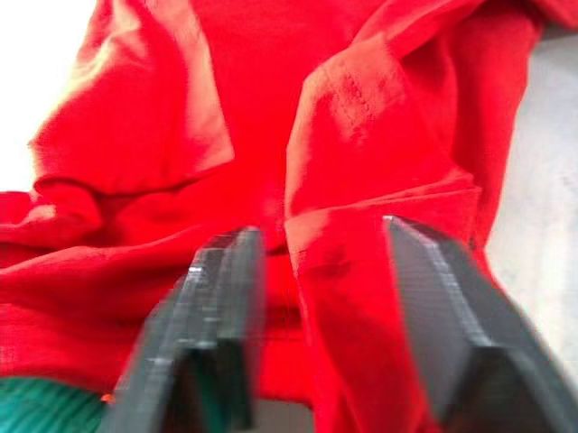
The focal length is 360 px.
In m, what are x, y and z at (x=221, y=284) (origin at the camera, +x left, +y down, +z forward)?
(0.013, 0.013, 0.066)

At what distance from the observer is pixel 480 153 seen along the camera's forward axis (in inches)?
5.32

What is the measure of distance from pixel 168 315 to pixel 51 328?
0.168 feet

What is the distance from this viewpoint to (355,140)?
118 millimetres

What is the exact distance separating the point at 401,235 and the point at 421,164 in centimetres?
3.4

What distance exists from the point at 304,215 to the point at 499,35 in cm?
12.9

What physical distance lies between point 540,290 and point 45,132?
0.607ft

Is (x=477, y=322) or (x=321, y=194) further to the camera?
(x=321, y=194)

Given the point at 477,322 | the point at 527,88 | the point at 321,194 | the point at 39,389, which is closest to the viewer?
the point at 477,322

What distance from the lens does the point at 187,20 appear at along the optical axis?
0.164m

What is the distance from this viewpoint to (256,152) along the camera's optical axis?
144mm

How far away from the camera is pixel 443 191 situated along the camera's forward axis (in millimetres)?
106

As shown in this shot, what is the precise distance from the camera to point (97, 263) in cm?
9.7

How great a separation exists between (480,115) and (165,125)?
12.6 cm

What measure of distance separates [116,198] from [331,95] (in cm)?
8.6

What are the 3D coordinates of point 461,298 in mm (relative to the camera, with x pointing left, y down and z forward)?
(-30, 15, 62)

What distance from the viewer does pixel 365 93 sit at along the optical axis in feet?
0.387

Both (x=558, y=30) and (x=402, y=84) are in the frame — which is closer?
(x=402, y=84)

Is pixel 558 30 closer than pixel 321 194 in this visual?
No

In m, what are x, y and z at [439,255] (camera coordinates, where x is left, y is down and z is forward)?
(-0.030, 0.008, 0.070)

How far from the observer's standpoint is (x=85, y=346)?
0.298 feet

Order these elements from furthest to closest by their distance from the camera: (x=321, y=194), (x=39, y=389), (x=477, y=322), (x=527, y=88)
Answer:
(x=527, y=88), (x=321, y=194), (x=39, y=389), (x=477, y=322)

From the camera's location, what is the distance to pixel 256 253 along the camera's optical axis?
0.079 metres
